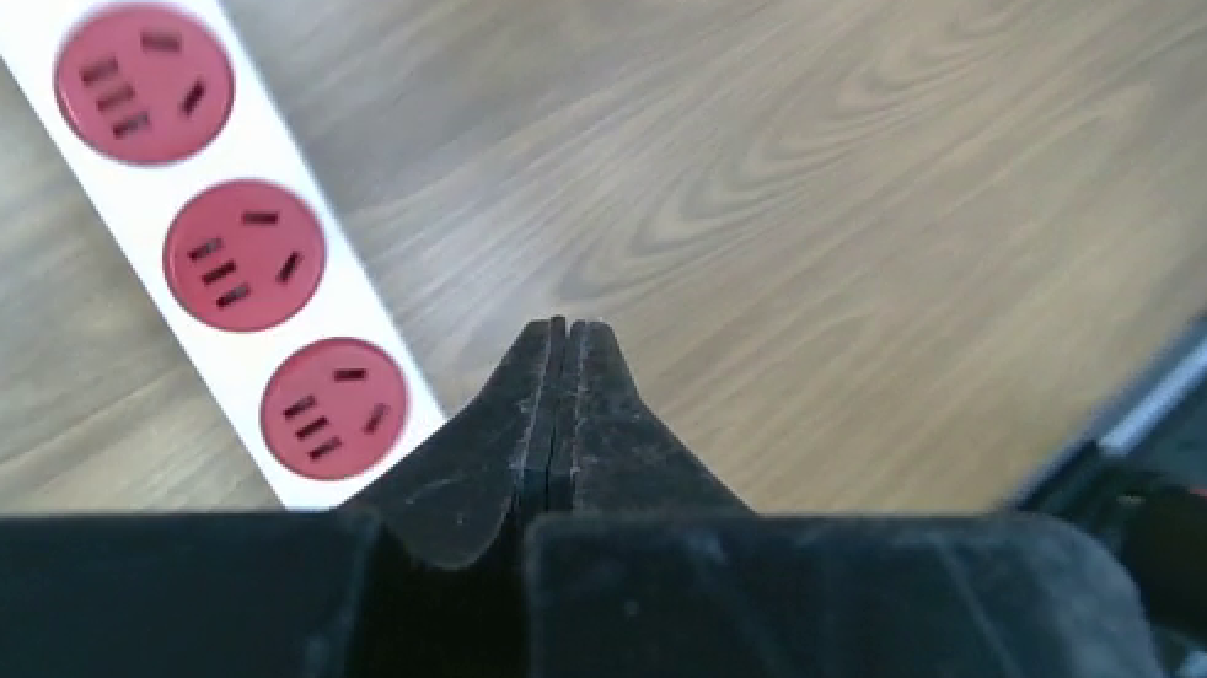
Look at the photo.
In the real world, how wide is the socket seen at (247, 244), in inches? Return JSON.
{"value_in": 1.4}
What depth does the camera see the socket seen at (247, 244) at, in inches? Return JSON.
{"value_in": 8.9}
